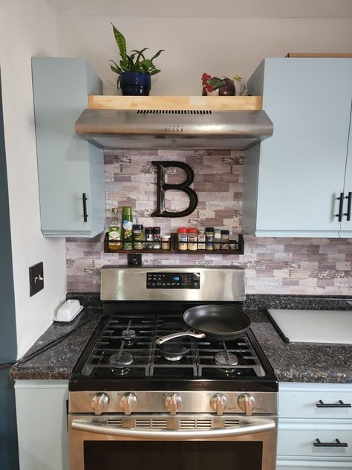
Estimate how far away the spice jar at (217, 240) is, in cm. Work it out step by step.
Endpoints: (217, 228), (216, 250)
Actual size ≈ 12.3 cm
Apparent size = √((217 - 216)² + (250 - 228)²) = 22 px
Focal length ≈ 290 px
Depth = focal length · actual size / apparent size = 290 · 12.3 / 22 = 162.1 cm
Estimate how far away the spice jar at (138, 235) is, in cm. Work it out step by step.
Endpoints: (138, 224), (138, 250)
Actual size ≈ 14.7 cm
Apparent size = 250 - 224 = 26 px
Depth = focal length · actual size / apparent size = 290 · 14.7 / 26 = 164.0 cm
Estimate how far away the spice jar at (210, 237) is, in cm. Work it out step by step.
Endpoints: (209, 227), (209, 250)
Actual size ≈ 13.3 cm
Apparent size = 250 - 227 = 23 px
Depth = focal length · actual size / apparent size = 290 · 13.3 / 23 = 167.7 cm
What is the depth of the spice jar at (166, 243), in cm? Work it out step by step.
Endpoints: (166, 234), (165, 250)
Actual size ≈ 9.0 cm
Apparent size = √((166 - 165)² + (250 - 234)²) = 16 px
Depth = focal length · actual size / apparent size = 290 · 9.0 / 16 = 163.1 cm
